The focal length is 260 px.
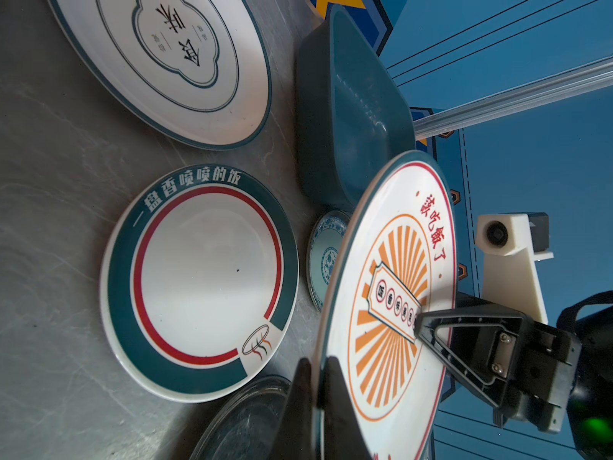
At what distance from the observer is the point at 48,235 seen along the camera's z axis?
0.519 ft

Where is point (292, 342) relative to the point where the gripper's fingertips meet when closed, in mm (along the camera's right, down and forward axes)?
(-20, 76, 217)

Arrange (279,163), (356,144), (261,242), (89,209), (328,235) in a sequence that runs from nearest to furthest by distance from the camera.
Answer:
1. (89,209)
2. (261,242)
3. (279,163)
4. (328,235)
5. (356,144)

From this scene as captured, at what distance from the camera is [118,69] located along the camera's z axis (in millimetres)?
183

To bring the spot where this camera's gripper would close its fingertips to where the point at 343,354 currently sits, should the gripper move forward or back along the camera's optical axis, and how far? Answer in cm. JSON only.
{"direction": "forward", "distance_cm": 2.2}

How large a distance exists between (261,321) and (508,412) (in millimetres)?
211

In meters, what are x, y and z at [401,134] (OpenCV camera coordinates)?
(0.217, -0.203, 0.572)

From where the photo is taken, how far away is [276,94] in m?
0.322

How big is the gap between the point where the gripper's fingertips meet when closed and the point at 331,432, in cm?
3.4

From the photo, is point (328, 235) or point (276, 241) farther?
point (328, 235)

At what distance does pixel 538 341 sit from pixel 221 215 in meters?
0.273

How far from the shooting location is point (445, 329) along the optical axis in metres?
0.204

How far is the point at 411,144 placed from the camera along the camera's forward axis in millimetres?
561

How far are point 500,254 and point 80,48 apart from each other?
324 mm

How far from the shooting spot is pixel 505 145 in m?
0.662

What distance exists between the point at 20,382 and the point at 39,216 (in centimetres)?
8.4

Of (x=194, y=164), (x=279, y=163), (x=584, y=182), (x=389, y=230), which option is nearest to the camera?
(x=389, y=230)

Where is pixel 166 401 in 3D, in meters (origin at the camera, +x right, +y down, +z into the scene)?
(-0.105, 0.121, 0.202)

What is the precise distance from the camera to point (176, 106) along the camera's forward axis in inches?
8.54

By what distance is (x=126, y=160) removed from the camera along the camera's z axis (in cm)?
19.2

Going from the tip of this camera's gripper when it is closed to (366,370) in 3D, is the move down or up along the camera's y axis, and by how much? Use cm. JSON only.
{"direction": "down", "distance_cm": 2.0}

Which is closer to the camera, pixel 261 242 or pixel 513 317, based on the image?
pixel 513 317

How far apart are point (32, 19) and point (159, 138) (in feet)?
0.277

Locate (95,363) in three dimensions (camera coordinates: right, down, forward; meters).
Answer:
(-0.133, 0.079, 0.171)

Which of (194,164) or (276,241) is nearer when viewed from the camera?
(194,164)

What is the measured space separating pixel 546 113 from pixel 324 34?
664 mm

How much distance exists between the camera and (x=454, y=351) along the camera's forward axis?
0.687 ft
